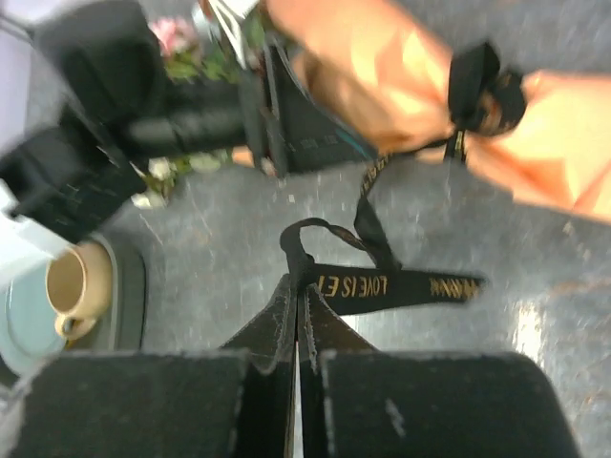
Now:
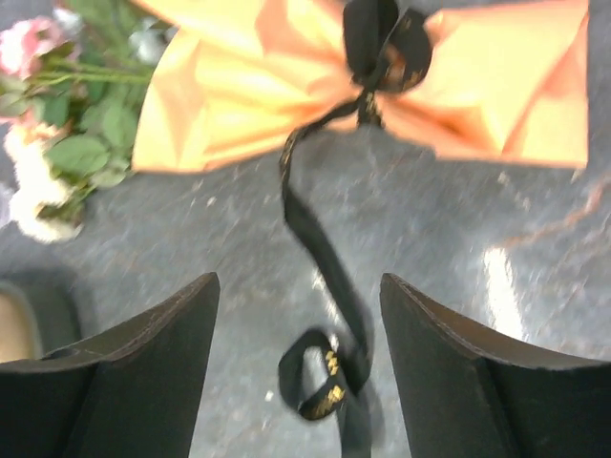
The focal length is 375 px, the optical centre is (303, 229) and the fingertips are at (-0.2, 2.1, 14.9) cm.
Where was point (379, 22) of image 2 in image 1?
[482, 77]
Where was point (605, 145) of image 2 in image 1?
out of view
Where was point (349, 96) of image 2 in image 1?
[443, 132]
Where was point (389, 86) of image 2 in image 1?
[482, 130]
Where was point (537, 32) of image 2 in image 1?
out of view
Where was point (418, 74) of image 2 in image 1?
[510, 125]
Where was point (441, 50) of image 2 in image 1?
[534, 107]
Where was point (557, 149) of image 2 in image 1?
out of view
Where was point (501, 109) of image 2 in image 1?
[581, 168]
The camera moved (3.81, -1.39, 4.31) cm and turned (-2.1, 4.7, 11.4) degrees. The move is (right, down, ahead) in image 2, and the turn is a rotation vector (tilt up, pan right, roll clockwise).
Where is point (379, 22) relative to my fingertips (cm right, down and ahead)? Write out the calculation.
In image 1: (482, 77)
Lens distortion: small
Without the rotation = (482, 77) rotated by (2.1, -4.7, -11.4) degrees = (415, 37)
Parallax in x = 415 - 379 = 36 px
Pixels from centre = 415 - 303 = 112 px
Depth = (focal length × move right - pixels from centre × move ahead) / parallax = (375 × 3.81 - 112 × 4.31) / 36 = (1428.75 - 482.72) / 36 = 946.03 / 36 = 26.3 cm
Right of the camera ≈ 5.4 cm
Down from the camera ≈ -14.8 cm
From the fingertips = (right, down, depth) - fingertips = (5.4, -14.8, 26.3) - (-0.2, 2.1, 14.9) = (5.6, -16.9, 11.4) cm
Between the fingers? no
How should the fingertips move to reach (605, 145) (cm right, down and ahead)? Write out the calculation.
In image 1: out of view, so can't triangulate
Estimated depth ≈ 25.8 cm
Right of the camera ≈ 21.1 cm
Down from the camera ≈ -5.9 cm
From the fingertips = (right, down, depth) - fingertips = (21.1, -5.9, 25.8) - (-0.2, 2.1, 14.9) = (21.3, -8.0, 10.9) cm
Between the fingers? no
